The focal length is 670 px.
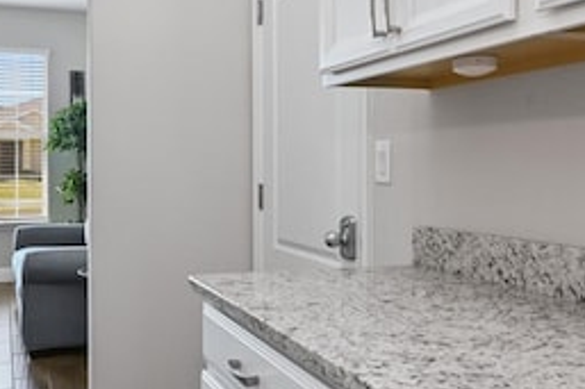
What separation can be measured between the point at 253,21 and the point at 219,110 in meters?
0.40

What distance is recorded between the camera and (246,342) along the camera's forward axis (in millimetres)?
1308

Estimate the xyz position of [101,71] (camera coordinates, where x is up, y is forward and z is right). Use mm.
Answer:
(500, 2634, -783)

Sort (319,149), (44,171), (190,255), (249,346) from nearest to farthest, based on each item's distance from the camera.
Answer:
(249,346)
(319,149)
(190,255)
(44,171)

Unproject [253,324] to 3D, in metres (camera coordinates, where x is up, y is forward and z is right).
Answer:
(-0.24, 1.23, -0.08)

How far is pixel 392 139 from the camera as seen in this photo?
2.00 metres

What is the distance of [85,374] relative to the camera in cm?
371

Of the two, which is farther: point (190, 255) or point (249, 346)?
point (190, 255)

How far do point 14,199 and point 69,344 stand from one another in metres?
3.44

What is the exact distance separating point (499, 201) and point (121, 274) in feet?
5.36

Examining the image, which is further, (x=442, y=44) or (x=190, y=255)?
(x=190, y=255)

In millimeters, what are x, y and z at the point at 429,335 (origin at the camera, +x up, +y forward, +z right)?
(-223, 1109, 209)

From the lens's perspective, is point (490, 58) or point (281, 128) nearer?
point (490, 58)

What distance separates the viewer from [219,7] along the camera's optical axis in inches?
112

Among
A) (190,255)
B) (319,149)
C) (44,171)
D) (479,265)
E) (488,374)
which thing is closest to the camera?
(488,374)

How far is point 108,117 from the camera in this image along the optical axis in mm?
2657

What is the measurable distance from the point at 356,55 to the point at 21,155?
20.5ft

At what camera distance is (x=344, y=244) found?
2.19m

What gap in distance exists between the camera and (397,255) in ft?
6.48

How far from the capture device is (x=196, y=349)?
2.86 meters

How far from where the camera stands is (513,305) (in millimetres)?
1354

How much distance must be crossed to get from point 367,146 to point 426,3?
806 millimetres

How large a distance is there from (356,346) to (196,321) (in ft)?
6.30
